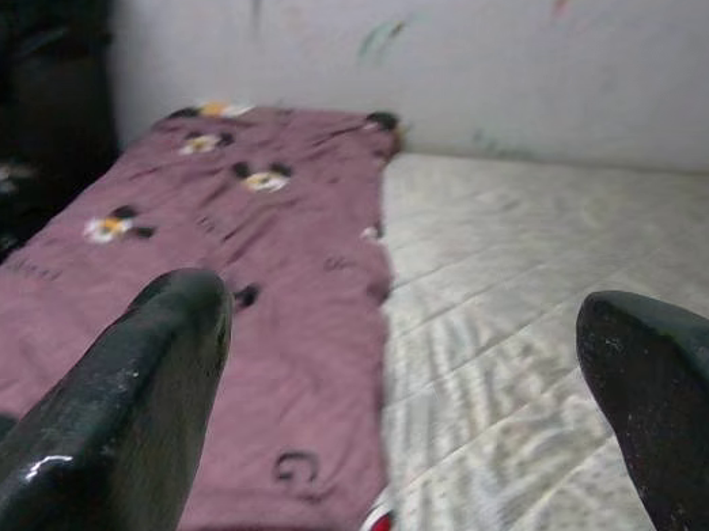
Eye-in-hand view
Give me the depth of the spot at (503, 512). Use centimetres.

approx. 51.1cm

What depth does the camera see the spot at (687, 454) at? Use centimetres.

approx. 6.9cm

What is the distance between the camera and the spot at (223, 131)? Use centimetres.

approx. 128.0cm

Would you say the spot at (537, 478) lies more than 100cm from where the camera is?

no

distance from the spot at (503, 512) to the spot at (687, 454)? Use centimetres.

approx. 49.8cm

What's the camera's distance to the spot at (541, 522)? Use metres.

approx. 0.502m

